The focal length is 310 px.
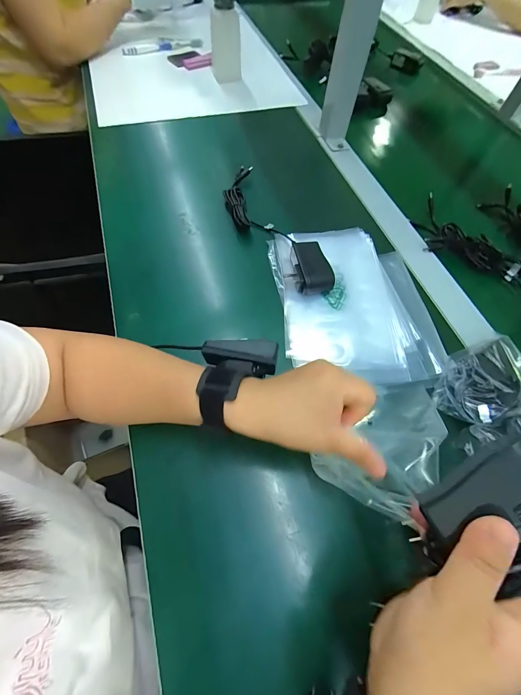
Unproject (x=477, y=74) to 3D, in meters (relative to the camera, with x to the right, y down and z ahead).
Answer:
(0.541, -0.680, 0.747)

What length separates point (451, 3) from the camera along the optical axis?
906 mm

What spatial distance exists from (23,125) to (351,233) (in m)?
0.851

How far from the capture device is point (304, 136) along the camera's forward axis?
650 mm

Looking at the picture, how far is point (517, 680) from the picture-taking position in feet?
0.480

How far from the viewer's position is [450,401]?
33.2 cm

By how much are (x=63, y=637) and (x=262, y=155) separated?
763 mm

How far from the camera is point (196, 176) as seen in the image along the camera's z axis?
637mm

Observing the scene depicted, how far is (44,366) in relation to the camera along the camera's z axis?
24.4 centimetres

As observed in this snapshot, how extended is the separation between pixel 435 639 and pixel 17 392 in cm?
29.2

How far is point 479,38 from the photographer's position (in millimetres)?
978

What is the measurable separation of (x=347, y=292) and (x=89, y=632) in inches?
15.54

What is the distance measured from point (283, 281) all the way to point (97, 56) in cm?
72.3

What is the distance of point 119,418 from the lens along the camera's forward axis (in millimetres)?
289

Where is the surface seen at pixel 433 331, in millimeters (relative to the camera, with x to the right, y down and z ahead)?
(237, -22, 420)

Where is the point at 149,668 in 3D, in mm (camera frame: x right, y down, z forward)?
(-97, 280, 278)

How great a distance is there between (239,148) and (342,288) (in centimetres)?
44.5

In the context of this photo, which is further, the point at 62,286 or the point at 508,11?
the point at 508,11

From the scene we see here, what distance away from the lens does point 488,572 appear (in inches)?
6.22

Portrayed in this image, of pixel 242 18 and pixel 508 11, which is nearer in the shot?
pixel 242 18

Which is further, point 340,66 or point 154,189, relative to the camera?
point 154,189

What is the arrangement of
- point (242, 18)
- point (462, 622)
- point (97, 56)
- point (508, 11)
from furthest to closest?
point (508, 11) > point (97, 56) > point (242, 18) > point (462, 622)

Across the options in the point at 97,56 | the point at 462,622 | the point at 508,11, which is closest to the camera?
the point at 462,622
